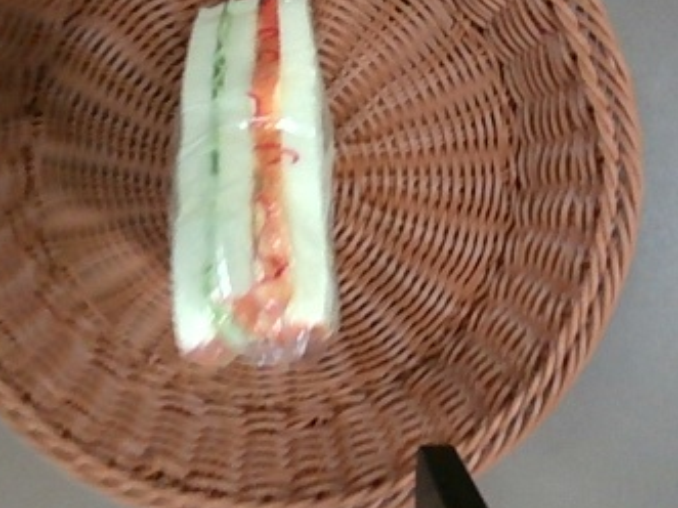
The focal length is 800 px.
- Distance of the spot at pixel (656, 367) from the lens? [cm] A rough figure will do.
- 38 cm
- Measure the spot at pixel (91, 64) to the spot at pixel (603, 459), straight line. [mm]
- 300 mm
